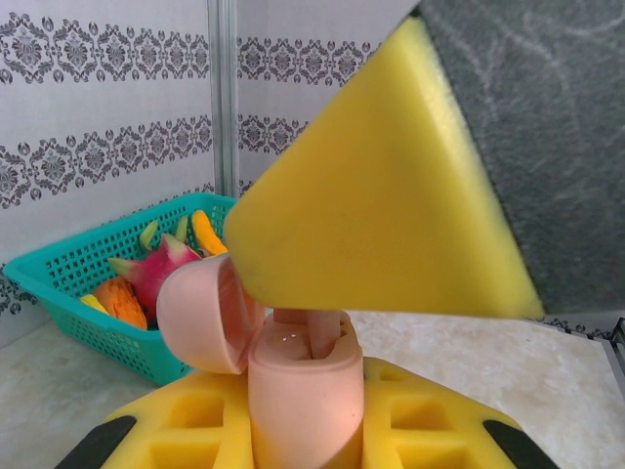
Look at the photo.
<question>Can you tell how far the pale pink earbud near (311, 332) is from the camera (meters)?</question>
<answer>Approx. 0.069 m.</answer>
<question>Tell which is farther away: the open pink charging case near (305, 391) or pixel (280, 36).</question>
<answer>Pixel (280, 36).</answer>
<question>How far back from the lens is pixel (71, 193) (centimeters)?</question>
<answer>Approx. 51.3 cm.</answer>
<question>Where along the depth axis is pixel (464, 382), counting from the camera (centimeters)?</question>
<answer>Approx. 45.9 cm.</answer>
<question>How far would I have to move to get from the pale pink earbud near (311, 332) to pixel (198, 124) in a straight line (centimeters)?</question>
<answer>Approx. 71.0 cm.</answer>
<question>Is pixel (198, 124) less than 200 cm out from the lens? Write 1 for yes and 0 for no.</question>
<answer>1</answer>
